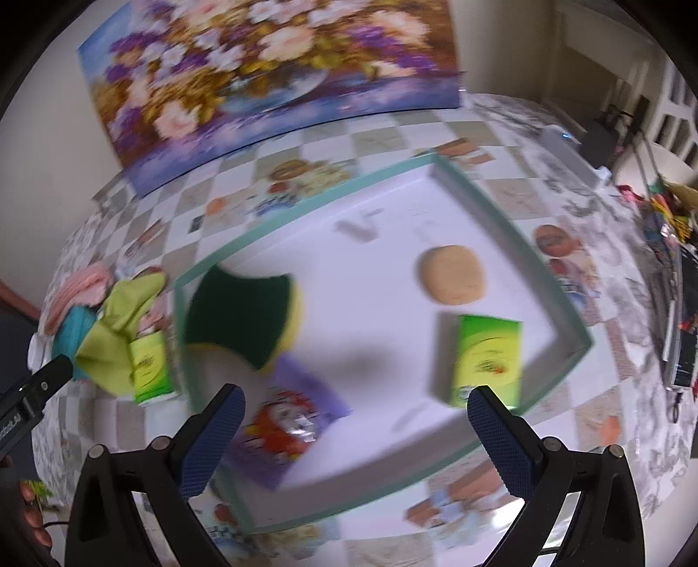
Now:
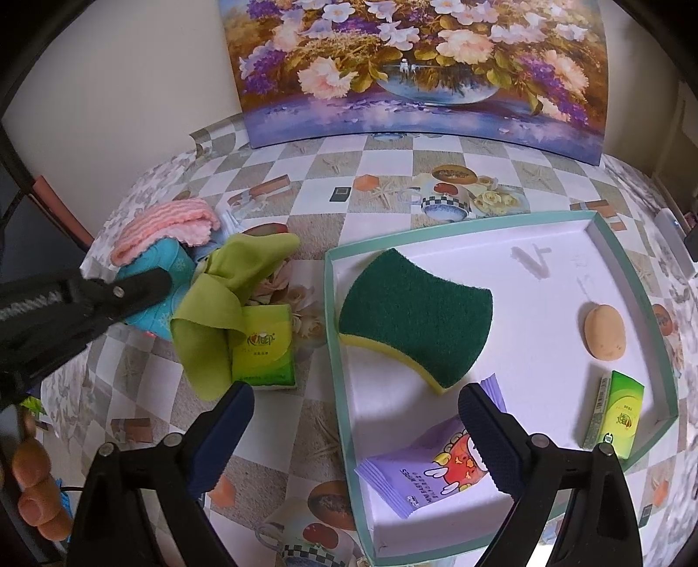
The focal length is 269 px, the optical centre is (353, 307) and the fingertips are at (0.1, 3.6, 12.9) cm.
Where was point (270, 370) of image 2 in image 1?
[154, 385]
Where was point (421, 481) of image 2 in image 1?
[252, 453]
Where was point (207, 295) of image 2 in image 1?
[98, 343]
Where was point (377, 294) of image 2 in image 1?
[205, 306]
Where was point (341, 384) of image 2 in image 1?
[194, 383]
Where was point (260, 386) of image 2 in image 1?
[150, 399]
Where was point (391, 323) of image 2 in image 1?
[217, 327]
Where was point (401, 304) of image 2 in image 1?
[221, 309]
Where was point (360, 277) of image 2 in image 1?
[194, 296]
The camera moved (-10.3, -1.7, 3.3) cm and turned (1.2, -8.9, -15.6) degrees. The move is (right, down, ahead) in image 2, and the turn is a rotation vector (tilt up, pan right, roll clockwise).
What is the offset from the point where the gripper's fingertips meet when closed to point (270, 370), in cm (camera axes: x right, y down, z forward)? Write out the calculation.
Same point in image 1: (154, 385)
Lens distortion: too large to triangulate
Estimated depth ≈ 17.7 cm
Right of the camera ≈ -5.8 cm
Down from the camera ≈ 4.4 cm
From the fingertips = (right, down, depth) - fingertips = (-5.8, 4.4, 17.7) - (0.1, 3.6, 12.9) = (-5.9, 0.8, 4.8) cm
Between the fingers? no
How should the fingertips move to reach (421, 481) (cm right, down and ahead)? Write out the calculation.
Same point in image 1: (252, 453)
Lens distortion: too large to triangulate
Estimated depth ≈ 12.2 cm
Right of the camera ≈ 3.7 cm
Down from the camera ≈ 9.6 cm
From the fingertips = (right, down, depth) - fingertips = (3.7, 9.6, 12.2) - (0.1, 3.6, 12.9) = (3.6, 6.0, -0.7) cm
Between the fingers? no
